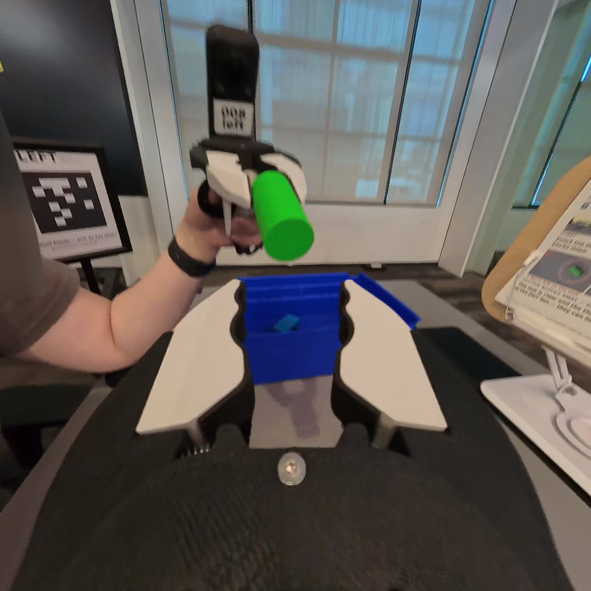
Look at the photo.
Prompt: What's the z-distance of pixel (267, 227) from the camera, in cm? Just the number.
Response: 13.9

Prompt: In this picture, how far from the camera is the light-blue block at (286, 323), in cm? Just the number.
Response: 48.8

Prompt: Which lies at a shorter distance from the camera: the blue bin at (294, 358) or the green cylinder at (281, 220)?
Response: green cylinder

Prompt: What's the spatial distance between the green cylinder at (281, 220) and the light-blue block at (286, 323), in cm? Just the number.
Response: 36.6

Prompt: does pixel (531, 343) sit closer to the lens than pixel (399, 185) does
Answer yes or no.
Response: Yes.

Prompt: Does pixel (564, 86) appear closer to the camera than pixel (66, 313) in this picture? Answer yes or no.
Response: No.

